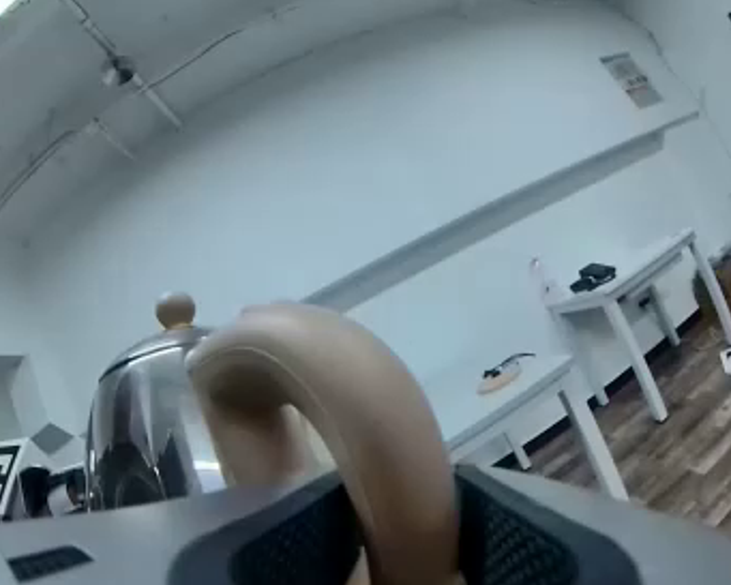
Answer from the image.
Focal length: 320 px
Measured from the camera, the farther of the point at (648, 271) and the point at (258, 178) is the point at (258, 178).
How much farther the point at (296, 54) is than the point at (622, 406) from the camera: 0.5 meters.
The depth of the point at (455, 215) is 1.7 meters.
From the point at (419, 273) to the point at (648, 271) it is 1.2 meters.
